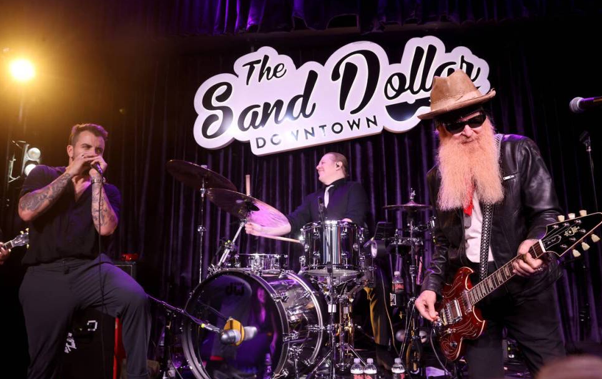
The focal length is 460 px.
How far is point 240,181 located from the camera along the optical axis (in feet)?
21.8

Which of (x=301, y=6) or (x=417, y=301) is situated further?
(x=301, y=6)

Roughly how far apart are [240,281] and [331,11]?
12.1 feet

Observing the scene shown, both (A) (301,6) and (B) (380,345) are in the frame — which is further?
(A) (301,6)

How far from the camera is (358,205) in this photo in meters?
5.46

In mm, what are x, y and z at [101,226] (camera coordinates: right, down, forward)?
(-1542, 289, 3557)

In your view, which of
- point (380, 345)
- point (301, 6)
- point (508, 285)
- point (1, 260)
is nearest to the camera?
point (508, 285)

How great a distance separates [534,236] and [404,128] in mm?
4295

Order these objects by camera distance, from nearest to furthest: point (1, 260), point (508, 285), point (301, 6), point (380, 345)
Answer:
1. point (508, 285)
2. point (1, 260)
3. point (380, 345)
4. point (301, 6)

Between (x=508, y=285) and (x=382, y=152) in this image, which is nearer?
(x=508, y=285)

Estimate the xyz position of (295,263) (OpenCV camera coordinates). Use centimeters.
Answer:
(-8, 99, 620)

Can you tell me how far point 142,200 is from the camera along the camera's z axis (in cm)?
670

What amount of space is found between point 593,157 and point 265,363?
4778 millimetres

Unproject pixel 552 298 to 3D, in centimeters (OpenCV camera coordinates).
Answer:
(118, 51, 216)

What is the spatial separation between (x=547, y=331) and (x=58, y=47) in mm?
7098

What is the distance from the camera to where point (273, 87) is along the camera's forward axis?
21.7 feet

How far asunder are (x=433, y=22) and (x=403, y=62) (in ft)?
2.08

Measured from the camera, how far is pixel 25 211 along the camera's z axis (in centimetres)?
335

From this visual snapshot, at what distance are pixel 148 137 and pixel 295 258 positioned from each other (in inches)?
112

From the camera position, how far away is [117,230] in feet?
21.9

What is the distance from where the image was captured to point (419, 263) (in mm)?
5097

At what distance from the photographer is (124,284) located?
3509 mm

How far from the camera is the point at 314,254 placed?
14.7ft
